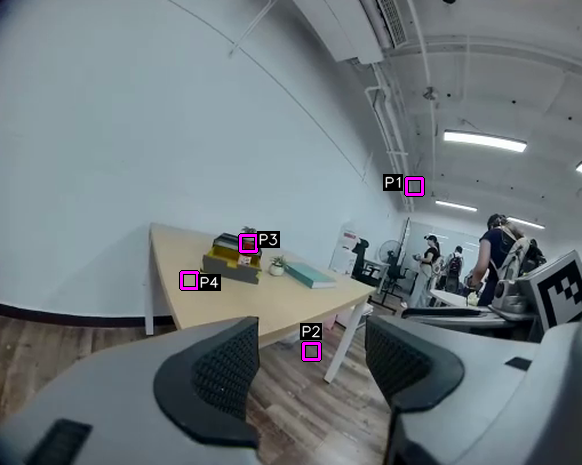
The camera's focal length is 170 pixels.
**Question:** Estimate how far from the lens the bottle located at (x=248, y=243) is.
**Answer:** 2.2 ft

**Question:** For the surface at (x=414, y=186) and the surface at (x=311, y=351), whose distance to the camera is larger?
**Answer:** the surface at (x=414, y=186)

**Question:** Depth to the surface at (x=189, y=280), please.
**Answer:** 1.5 ft

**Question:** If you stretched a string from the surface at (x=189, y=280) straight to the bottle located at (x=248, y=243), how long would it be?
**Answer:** 0.9 ft

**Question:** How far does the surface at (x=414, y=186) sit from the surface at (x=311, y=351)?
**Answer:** 18.4 ft

